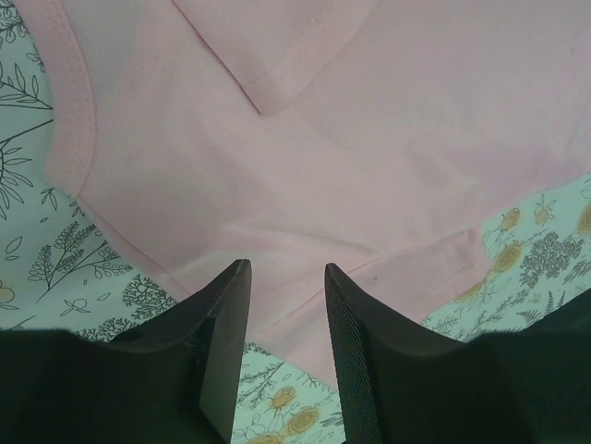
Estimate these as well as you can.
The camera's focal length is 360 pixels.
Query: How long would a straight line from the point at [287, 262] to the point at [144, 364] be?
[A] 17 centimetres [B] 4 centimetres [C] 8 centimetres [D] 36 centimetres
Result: [A] 17 centimetres
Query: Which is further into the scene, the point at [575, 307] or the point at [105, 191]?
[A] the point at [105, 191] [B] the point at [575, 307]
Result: [B] the point at [575, 307]
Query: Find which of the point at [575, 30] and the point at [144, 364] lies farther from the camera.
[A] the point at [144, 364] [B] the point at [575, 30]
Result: [B] the point at [575, 30]
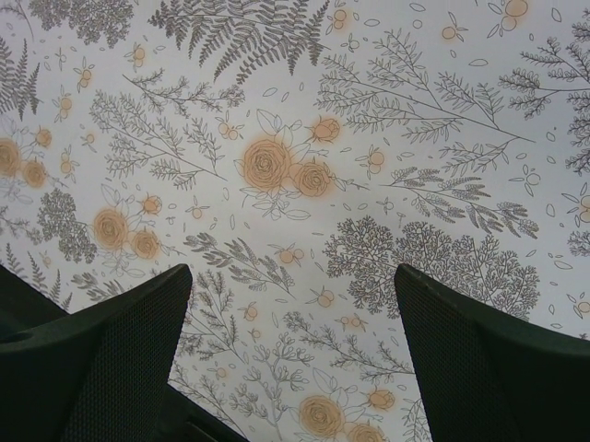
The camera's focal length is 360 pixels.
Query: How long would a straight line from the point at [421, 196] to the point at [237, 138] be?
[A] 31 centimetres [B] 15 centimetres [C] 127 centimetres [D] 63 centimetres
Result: [B] 15 centimetres
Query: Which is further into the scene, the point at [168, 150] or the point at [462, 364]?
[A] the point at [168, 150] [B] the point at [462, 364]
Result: [A] the point at [168, 150]
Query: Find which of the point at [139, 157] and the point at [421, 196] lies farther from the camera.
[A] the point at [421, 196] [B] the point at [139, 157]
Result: [B] the point at [139, 157]
